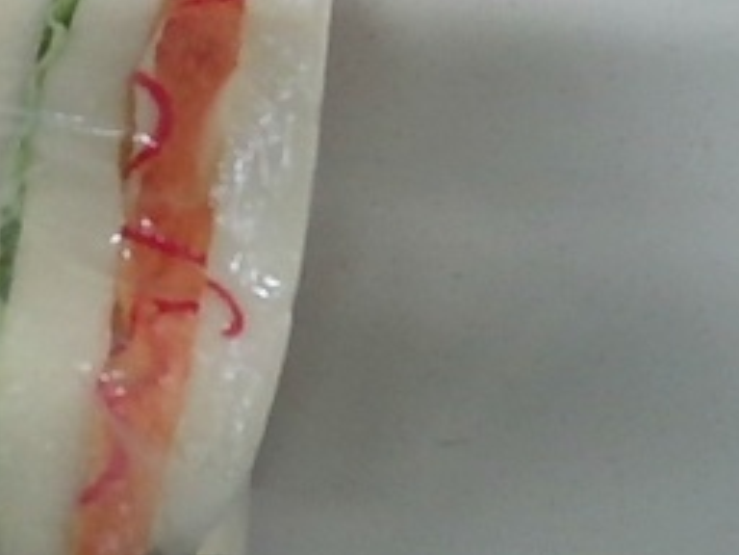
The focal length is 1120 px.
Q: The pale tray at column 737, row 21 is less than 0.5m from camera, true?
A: yep
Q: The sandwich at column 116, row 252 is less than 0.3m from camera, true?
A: yep
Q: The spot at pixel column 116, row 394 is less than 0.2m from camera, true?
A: yep
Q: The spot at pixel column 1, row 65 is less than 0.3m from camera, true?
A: yep
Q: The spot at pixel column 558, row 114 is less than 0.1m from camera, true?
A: nope
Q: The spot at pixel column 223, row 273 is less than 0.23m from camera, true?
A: yep
